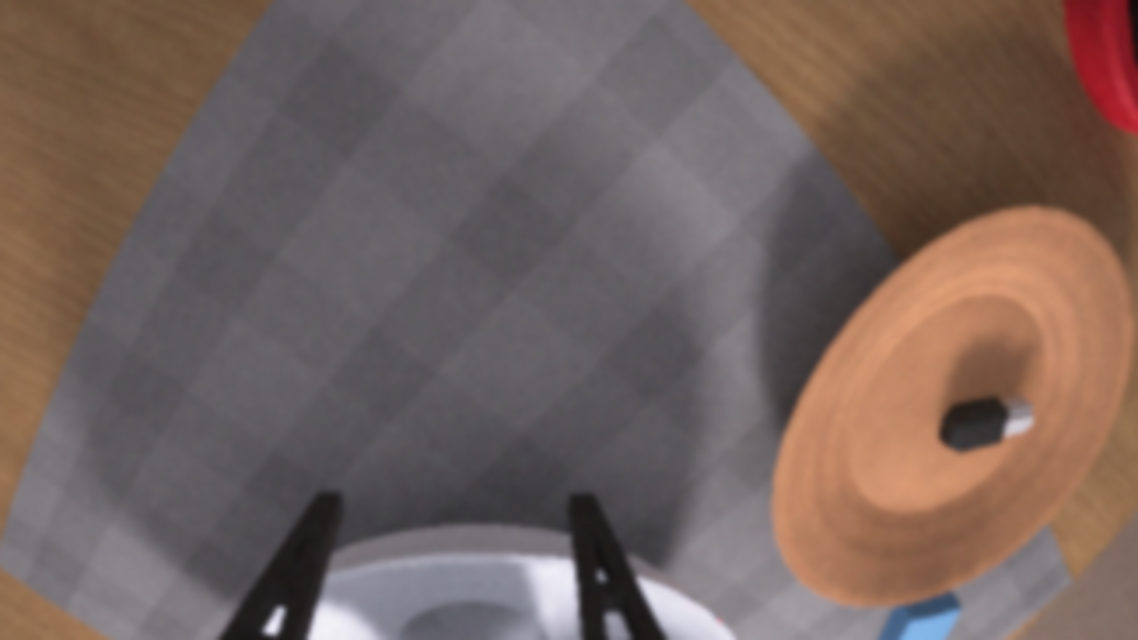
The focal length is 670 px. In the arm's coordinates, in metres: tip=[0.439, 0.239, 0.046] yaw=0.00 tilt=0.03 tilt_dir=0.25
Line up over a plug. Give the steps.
Plug: pixel (985, 421)
Going straight down, the gripper lands at: (464, 320)
Offset right in the image ≈ 0.181 m
Offset up in the image ≈ -0.032 m
Image right, in the arm's axes = (cos(yaw), sin(yaw)) = (cos(0.00), sin(0.00)) = (1.000, 0.000)
Image up, in the arm's axes = (-sin(yaw), cos(yaw)) = (0.000, 1.000)
Move = offset right × image right + offset up × image up = 0.181 × (1.000, 0.000) + (-0.032) × (0.000, 1.000) = (0.181, -0.032) m
Target = tip + move = (0.439, 0.239) + (0.181, -0.032) = (0.620, 0.207) m
Length of the move = √(0.181² + (-0.032)²) = 0.184 m
Lined up to begin with (within 0.02 m)? 0.184 ≥ 0.02, so no
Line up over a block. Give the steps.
Block: pixel (915, 634)
Going straight down, the gripper lands at: (464, 320)
Offset right in the image ≈ 0.200 m
Offset up in the image ≈ -0.151 m
Image right, in the arm's axes = (cos(yaw), sin(yaw)) = (cos(0.00), sin(0.00)) = (1.000, 0.000)
Image up, in the arm's axes = (-sin(yaw), cos(yaw)) = (0.000, 1.000)
Move = offset right × image right + offset up × image up = 0.200 × (1.000, 0.000) + (-0.151) × (0.000, 1.000) = (0.200, -0.151) m
Target = tip + move = (0.439, 0.239) + (0.200, -0.151) = (0.639, 0.088) m
Length of the move = √(0.200² + (-0.151)²) = 0.251 m
Lined up to begin with (within 0.02 m)? 0.251 ≥ 0.02, so no
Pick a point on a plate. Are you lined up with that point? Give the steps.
Plate: pixel (929, 358)
Going straight down, the gripper lands at: (464, 320)
Offset right in the image ≈ 0.155 m
Offset up in the image ≈ -0.013 m
Image right, in the arm's axes = (cos(yaw), sin(yaw)) = (cos(0.00), sin(0.00)) = (1.000, 0.000)
Image up, in the arm's axes = (-sin(yaw), cos(yaw)) = (0.000, 1.000)
Move = offset right × image right + offset up × image up = 0.155 × (1.000, 0.000) + (-0.013) × (0.000, 1.000) = (0.155, -0.013) m
Target = tip + move = (0.439, 0.239) + (0.155, -0.013) = (0.594, 0.226) m
Length of the move = √(0.155² + (-0.013)²) = 0.156 m
Lined up (within 0.02 m)? 0.156 ≥ 0.02, so no
